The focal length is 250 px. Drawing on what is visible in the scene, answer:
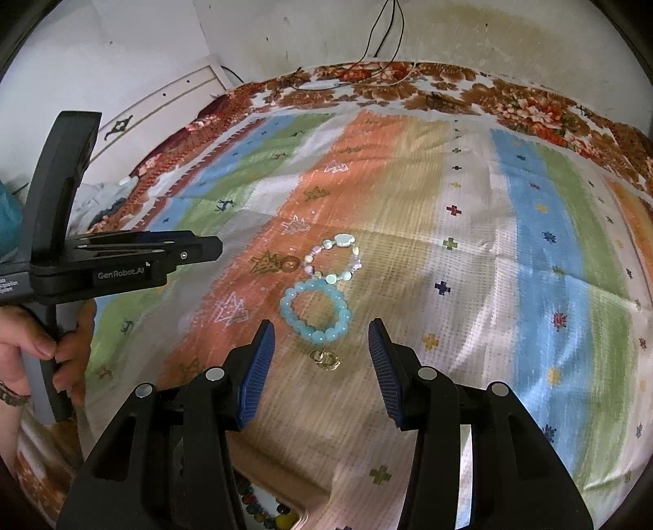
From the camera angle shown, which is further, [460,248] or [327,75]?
[327,75]

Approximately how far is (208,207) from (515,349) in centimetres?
46.0

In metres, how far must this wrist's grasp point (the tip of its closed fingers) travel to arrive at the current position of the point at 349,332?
0.09

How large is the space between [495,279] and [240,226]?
32.3 cm

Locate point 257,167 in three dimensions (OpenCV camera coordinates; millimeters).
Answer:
(-130, -192, 442)

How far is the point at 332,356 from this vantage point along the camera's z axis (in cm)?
20.5

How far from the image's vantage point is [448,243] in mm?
249

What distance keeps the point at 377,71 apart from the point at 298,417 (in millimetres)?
973

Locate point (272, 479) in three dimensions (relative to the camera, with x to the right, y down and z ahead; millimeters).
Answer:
(-41, 163, 138)

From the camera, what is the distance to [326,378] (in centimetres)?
19.3

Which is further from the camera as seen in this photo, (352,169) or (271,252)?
(352,169)

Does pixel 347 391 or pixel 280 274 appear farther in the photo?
pixel 280 274

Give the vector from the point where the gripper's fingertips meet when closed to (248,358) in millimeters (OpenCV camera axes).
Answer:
(-31, -2, -40)

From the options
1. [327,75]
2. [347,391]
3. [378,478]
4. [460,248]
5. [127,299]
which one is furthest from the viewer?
[327,75]

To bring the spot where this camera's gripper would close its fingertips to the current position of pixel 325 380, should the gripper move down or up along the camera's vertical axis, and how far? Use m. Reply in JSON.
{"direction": "down", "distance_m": 0.057}

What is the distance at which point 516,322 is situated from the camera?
0.590ft

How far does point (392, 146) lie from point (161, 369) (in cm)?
48.2

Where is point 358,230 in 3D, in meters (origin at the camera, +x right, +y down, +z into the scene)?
(0.038, -0.044, 0.290)

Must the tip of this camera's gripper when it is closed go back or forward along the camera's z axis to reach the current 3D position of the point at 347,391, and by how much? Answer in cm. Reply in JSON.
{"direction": "forward", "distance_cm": 5.4}

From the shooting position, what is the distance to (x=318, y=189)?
1.172 feet

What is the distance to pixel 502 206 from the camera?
0.862ft

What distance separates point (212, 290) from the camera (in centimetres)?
26.8

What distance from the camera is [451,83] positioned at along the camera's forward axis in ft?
1.80

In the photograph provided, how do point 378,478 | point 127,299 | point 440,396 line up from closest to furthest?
point 440,396, point 378,478, point 127,299

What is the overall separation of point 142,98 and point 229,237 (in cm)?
95.4

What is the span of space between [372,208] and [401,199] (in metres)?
0.04

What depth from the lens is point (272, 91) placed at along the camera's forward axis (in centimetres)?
78.9
